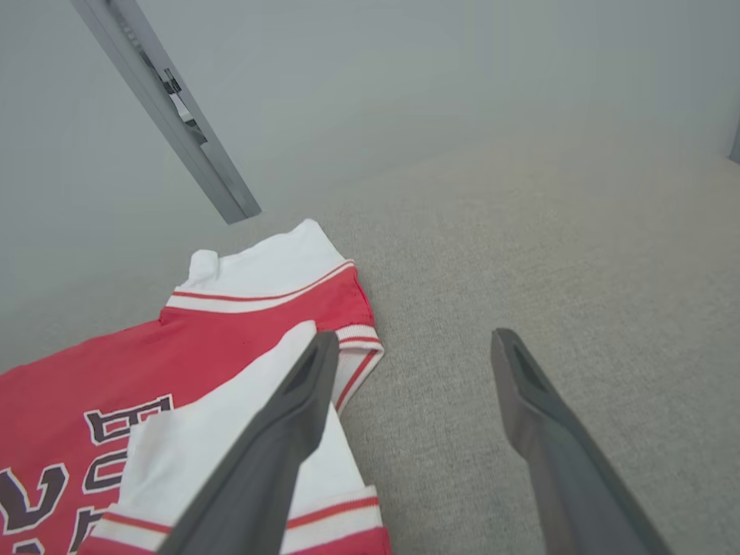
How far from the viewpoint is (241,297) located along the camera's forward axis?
30.0 cm

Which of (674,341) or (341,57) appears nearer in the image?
(674,341)

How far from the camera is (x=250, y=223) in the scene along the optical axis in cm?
43.5

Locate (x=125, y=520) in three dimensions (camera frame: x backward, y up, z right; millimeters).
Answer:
(-195, -121, -121)

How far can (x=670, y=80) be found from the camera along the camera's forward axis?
24.51 inches

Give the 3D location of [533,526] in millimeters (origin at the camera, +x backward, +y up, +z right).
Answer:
(-144, -99, 65)

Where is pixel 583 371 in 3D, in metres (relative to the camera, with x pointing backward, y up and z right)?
(-0.179, -0.047, 0.105)

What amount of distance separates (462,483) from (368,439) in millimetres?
50

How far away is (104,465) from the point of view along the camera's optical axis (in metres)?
0.23

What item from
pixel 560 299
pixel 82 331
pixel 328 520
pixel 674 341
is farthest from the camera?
pixel 82 331

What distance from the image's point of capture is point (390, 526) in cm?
16.2

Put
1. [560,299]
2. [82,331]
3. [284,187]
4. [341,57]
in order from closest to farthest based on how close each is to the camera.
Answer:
[560,299]
[82,331]
[341,57]
[284,187]

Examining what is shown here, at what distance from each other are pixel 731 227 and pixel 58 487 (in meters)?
0.44

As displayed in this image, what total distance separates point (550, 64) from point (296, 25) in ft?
1.35

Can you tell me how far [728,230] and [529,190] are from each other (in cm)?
14.1

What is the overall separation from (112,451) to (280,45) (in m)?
0.56

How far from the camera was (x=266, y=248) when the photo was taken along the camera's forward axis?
1.152 feet

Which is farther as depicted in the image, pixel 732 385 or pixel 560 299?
pixel 560 299

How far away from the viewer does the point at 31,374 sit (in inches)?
13.12

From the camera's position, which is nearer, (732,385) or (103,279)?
(732,385)

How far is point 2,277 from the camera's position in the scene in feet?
2.61

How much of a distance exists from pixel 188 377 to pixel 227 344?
0.03 metres

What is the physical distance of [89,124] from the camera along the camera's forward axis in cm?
62.7
